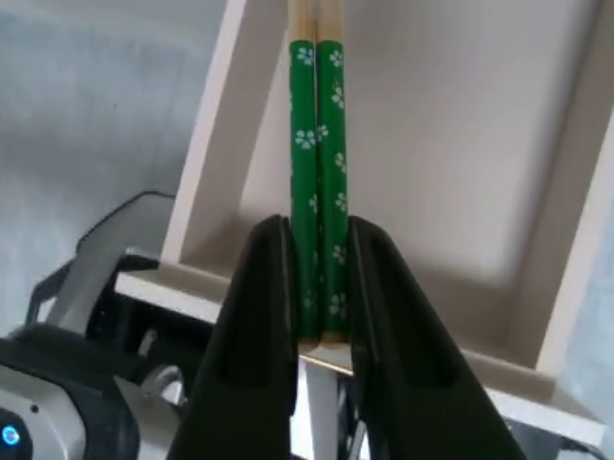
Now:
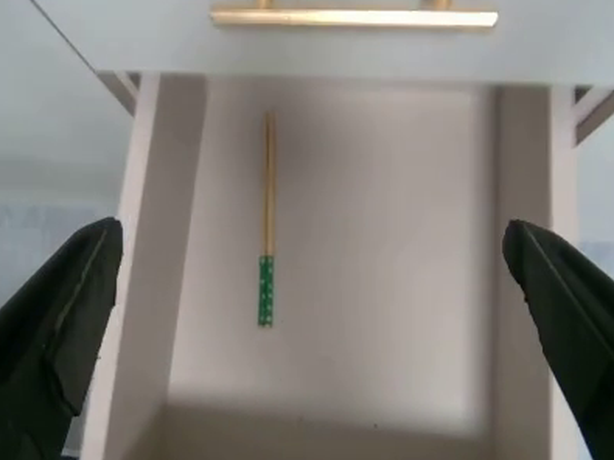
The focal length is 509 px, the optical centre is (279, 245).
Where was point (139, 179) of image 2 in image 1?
[239, 4]
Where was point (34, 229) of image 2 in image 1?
[130, 62]
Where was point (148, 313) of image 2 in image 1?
[232, 133]
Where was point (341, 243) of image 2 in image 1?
[415, 96]
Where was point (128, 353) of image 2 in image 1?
[213, 162]
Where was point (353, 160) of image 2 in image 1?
[443, 15]
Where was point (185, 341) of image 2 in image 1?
[260, 167]
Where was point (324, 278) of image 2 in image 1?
[393, 128]
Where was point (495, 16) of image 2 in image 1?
out of view
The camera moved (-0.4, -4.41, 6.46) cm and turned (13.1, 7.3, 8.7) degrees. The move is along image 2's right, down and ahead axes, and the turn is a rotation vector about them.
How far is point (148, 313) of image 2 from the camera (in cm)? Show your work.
Same point in image 1: (232, 133)
Lens distortion: small
Without the rotation = (232, 133) rotated by (-13.1, -7.3, -8.7) degrees = (159, 263)
Shift in y = 263 - 313 = -50 px
Pixels from centre = 263 - 245 = 18 px
Depth = (focal length × move down - pixels from centre × move ahead) / shift = (509 × (-4.41) - 18 × 6.46) / (-50) = (-2244.69 - 116.28) / (-50) = -2360.97 / (-50) = 47.2 cm
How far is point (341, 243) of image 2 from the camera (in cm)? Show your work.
Same point in image 1: (415, 96)
Lens distortion: small
Without the rotation = (415, 96) rotated by (-13.1, -7.3, -8.7) degrees = (329, 205)
Shift in y = 205 - 243 = -38 px
Pixels from centre = 205 - 245 = -40 px
Depth = (focal length × move down - pixels from centre × move ahead) / shift = (509 × (-4.41) - (-40) × 6.46) / (-38) = (-2244.69 - (-258.4)) / (-38) = -1986.29 / (-38) = 52.3 cm
